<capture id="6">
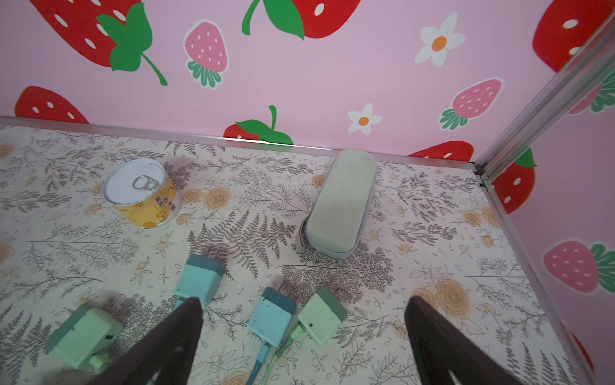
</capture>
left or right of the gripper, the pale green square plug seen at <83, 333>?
Left

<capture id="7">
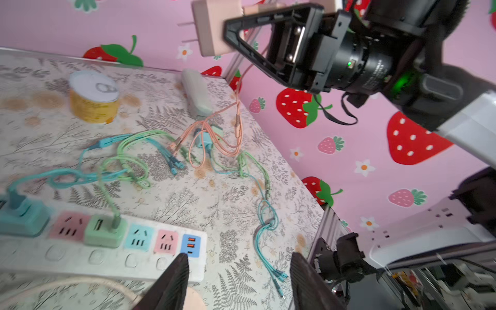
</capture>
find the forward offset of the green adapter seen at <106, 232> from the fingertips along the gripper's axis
9.5 cm

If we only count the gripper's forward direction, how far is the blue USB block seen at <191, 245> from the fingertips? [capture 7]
15.3 cm

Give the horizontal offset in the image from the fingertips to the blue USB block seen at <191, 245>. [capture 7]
8.4 cm to the left

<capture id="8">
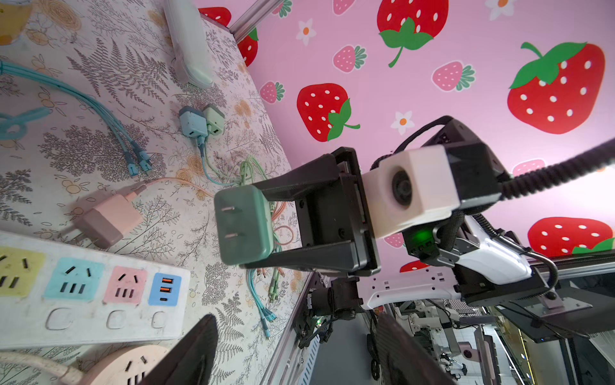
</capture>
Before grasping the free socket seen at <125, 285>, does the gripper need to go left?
Yes

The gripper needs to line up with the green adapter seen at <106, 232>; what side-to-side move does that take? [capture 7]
16.3 cm to the left

